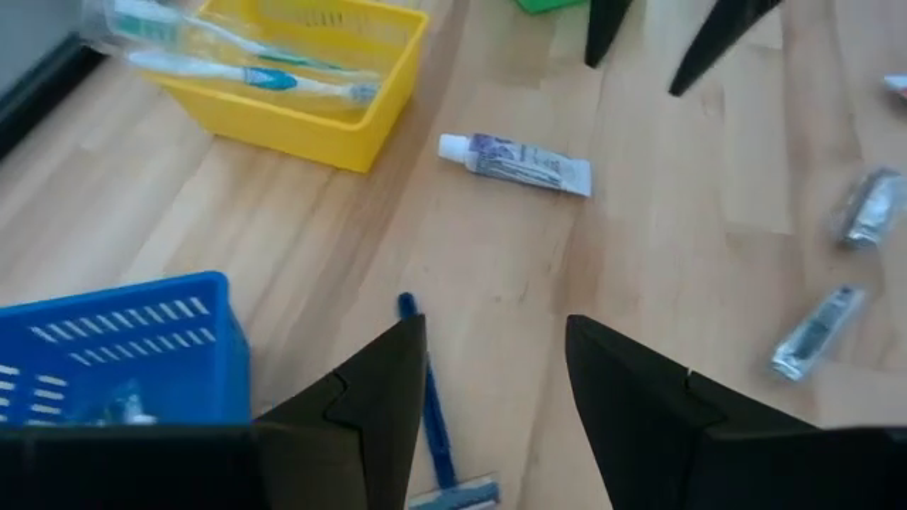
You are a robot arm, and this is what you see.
quick check: the blue tray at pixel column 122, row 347 left or right of the tool tip
Answer:
left
quick check: the white mini tube left or right of the tool tip
Answer:
right
In the gripper's frame of reference, is the white mini tube up or down from the jaws' axis, and how much? (in centimetres) Just the number. Count up as positive.
Answer:
+1.4
If we only count the gripper's forward direction, how far is the blue tray from the fingertips? (in centimetres) Just the number.
Answer:
10.2
How far forward along the tool axis does the white mini tube sit relative to the gripper's fingertips? (in centimetres) Just the number.
Answer:
19.7
